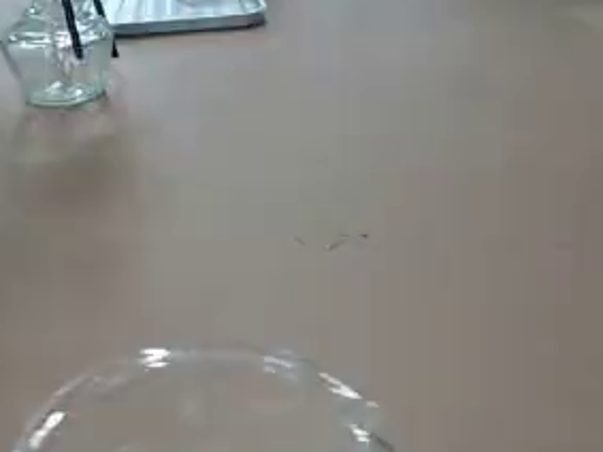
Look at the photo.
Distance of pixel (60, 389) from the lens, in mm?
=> It's roughly 265 mm from the lens.
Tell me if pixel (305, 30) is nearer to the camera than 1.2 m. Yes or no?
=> yes
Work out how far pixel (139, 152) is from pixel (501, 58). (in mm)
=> They're about 300 mm apart.
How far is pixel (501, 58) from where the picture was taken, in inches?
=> I'd say 24.6 in.
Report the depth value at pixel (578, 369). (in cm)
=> About 27.3 cm from the camera.
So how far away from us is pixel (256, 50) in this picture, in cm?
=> The camera is 67.7 cm from pixel (256, 50).
